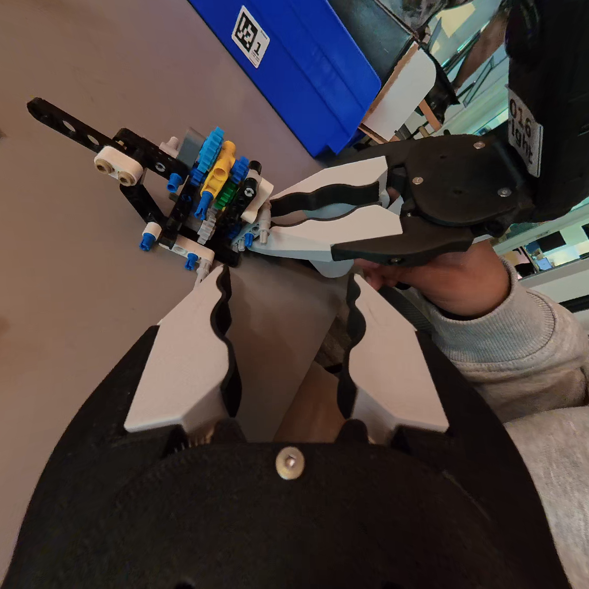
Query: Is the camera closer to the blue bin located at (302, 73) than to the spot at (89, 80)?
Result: no
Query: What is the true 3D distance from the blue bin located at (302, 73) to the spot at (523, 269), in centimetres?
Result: 505.7
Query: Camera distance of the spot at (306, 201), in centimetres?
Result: 17.6
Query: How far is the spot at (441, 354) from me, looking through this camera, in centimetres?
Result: 8.1
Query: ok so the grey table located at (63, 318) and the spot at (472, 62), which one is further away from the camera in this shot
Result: spot at (472, 62)
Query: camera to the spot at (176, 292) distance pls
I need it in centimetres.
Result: 13.6
